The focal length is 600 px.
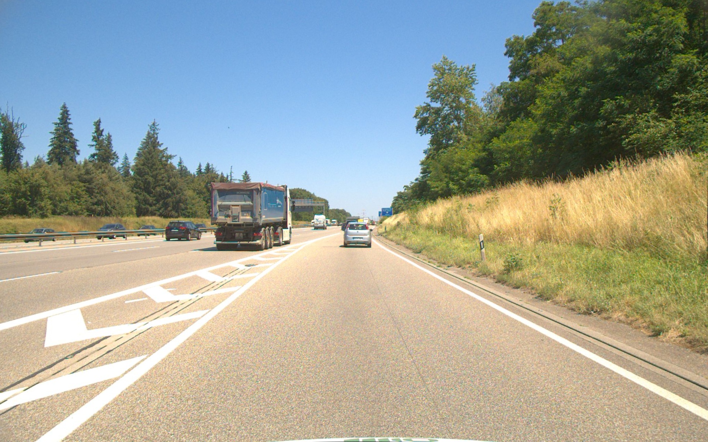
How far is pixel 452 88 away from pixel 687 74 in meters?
37.0

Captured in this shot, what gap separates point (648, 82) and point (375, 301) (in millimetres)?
20978

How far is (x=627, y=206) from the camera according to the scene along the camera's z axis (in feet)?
45.7

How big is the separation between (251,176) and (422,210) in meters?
22.0

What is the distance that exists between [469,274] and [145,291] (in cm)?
846

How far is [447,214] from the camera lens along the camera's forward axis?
1365 inches

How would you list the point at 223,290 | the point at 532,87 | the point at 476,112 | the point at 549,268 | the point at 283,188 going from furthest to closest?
the point at 476,112 → the point at 532,87 → the point at 283,188 → the point at 549,268 → the point at 223,290

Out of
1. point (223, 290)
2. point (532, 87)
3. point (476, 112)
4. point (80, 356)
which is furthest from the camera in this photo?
point (476, 112)

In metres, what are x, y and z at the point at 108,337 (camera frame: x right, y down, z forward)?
(-3.20, 1.46, 7.60)

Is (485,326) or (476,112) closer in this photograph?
(485,326)

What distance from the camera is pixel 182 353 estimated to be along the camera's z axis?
6.68 metres

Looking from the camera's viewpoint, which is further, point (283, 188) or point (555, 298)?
point (283, 188)

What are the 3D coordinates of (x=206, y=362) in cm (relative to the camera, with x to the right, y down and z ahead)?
(-163, 147, 633)

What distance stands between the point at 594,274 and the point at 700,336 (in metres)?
4.53

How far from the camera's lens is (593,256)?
12833 mm

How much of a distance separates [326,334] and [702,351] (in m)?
4.49

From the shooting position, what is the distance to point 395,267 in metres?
18.4

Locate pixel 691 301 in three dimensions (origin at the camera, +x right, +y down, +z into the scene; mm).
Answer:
(4579, 1112, 8225)

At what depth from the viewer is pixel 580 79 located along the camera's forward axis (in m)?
28.8

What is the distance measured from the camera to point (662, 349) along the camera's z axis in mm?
6996

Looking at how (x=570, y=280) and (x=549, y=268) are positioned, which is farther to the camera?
(x=549, y=268)

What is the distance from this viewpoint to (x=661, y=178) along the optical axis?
1437 centimetres

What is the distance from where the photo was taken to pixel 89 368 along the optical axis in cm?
596
